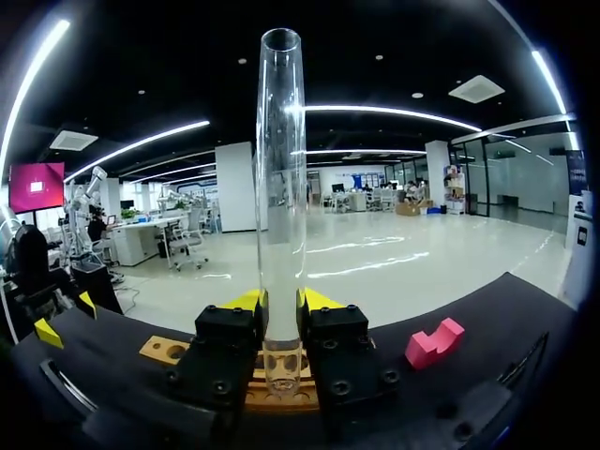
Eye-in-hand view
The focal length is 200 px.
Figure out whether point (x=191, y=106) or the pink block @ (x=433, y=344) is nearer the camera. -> pink block @ (x=433, y=344)
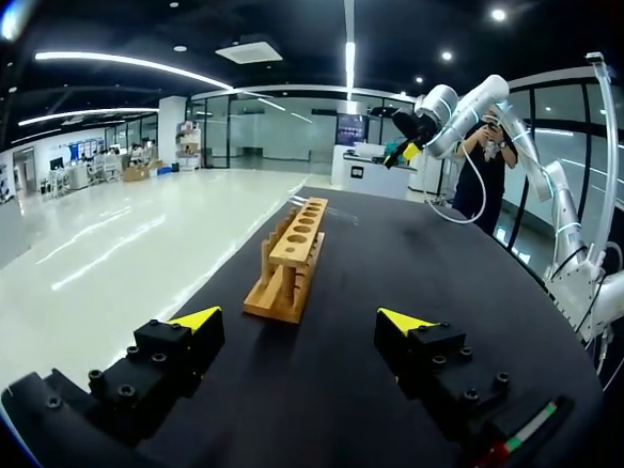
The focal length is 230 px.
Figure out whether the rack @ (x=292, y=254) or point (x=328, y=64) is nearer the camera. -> rack @ (x=292, y=254)
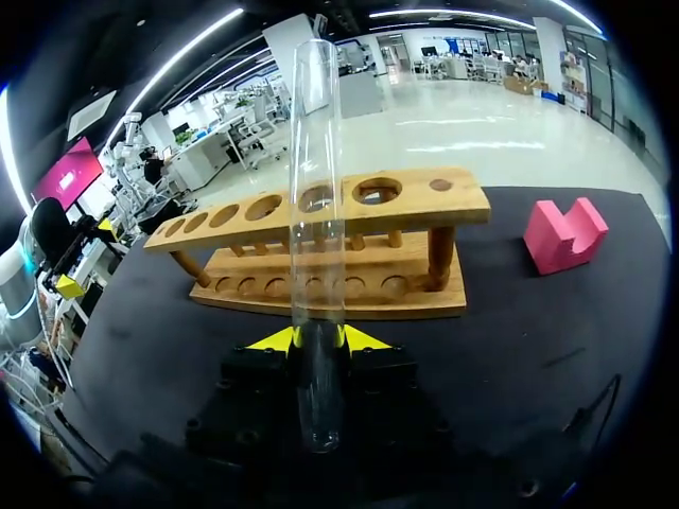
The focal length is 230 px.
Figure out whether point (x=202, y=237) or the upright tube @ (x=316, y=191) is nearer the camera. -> upright tube @ (x=316, y=191)
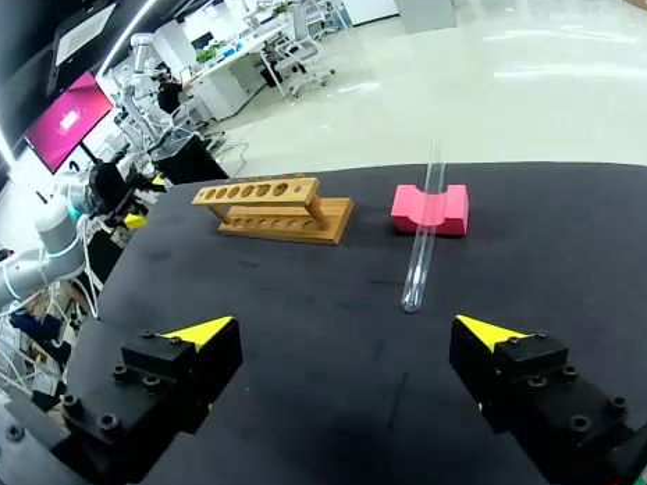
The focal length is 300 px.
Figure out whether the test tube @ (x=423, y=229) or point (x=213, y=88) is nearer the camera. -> test tube @ (x=423, y=229)
